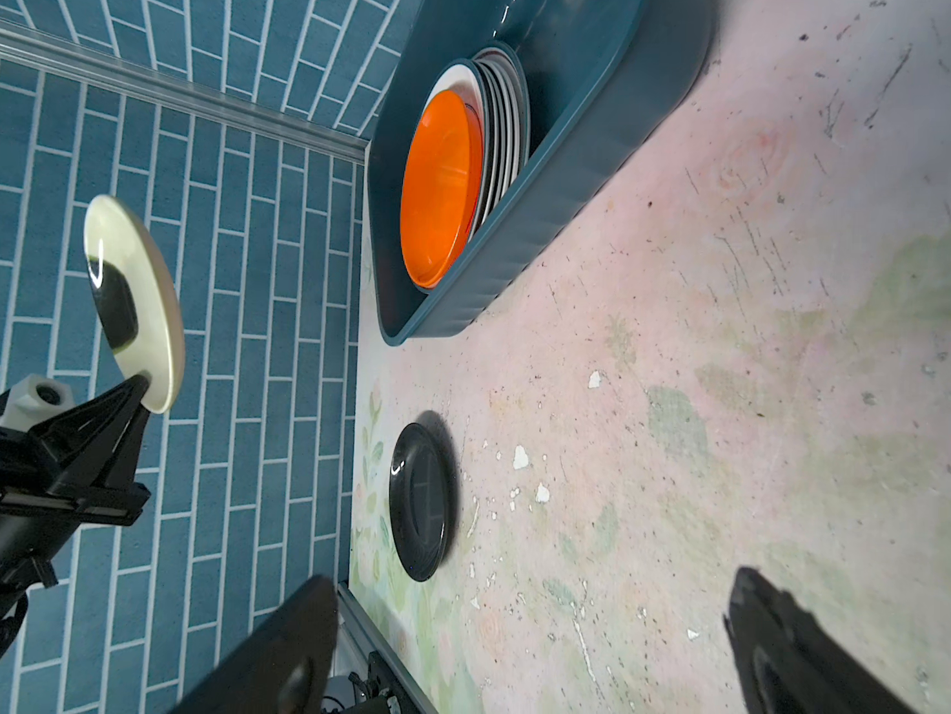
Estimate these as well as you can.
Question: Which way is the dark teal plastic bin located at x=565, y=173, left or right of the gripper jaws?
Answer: The dark teal plastic bin located at x=565, y=173? right.

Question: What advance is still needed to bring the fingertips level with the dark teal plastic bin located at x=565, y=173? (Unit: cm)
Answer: Close to 20.0 cm.

